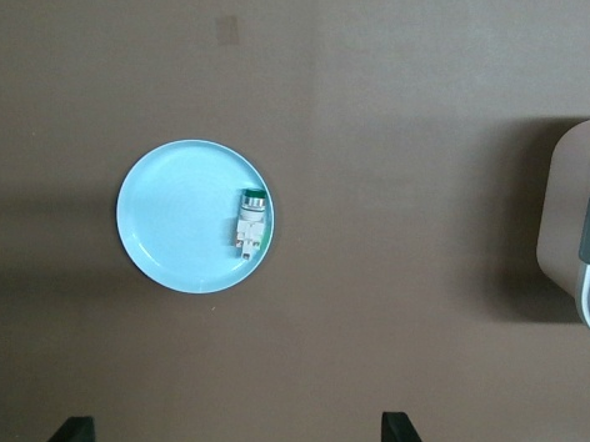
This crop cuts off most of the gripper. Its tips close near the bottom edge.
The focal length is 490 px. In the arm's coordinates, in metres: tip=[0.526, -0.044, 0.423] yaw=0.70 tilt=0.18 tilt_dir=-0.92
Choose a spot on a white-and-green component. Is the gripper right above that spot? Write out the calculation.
White-and-green component: at (250, 222)
Where the gripper would land: (265, 201)
Gap right in the picture ≈ -0.017 m
Gap up in the picture ≈ -0.023 m
Picture right, in the arm's axes = (cos(yaw), sin(yaw)) = (cos(0.70), sin(0.70)) = (0.765, 0.644)
Picture up, in the arm's axes = (-sin(yaw), cos(yaw)) = (-0.644, 0.765)
Move = gap right × picture right + gap up × picture up = -0.017 × (0.765, 0.644) + (-0.023) × (-0.644, 0.765) = (0.002, -0.029) m
Goal = tip + move = (0.526, -0.044) + (0.002, -0.029) = (0.528, -0.073) m
Distance to move = √(0.002² + (-0.029)²) = 0.029 m
Lined up (within 0.02 m)? 0.029 ≥ 0.02, so no
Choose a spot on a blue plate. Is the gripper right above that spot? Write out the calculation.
Blue plate: at (168, 219)
Where the gripper would land: (265, 201)
Gap right in the picture ≈ -0.117 m
Gap up in the picture ≈ -0.023 m
Picture right, in the arm's axes = (cos(yaw), sin(yaw)) = (cos(0.70), sin(0.70)) = (0.765, 0.644)
Picture up, in the arm's axes = (-sin(yaw), cos(yaw)) = (-0.644, 0.765)
Move = gap right × picture right + gap up × picture up = -0.117 × (0.765, 0.644) + (-0.023) × (-0.644, 0.765) = (-0.075, -0.093) m
Goal = tip + move = (0.526, -0.044) + (-0.075, -0.093) = (0.451, -0.137) m
Distance to move = √((-0.075)² + (-0.093)²) = 0.119 m
Lined up (within 0.02 m)? 0.119 ≥ 0.02, so no
